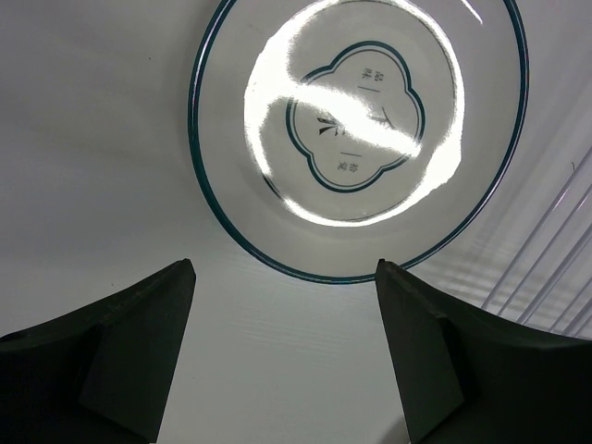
Give the depth of pixel (x=57, y=151) relative to the camera. [mm]
Answer:
167 mm
Camera distance of pixel (x=25, y=108)? [mm]
Answer:
158 mm
How far off is pixel (x=228, y=115) from whoever took this picture? [mm]
Answer:
177 mm
ok so pixel (x=92, y=49) and pixel (x=162, y=213), which one is further away from the camera in this shot
Answer:
pixel (x=162, y=213)
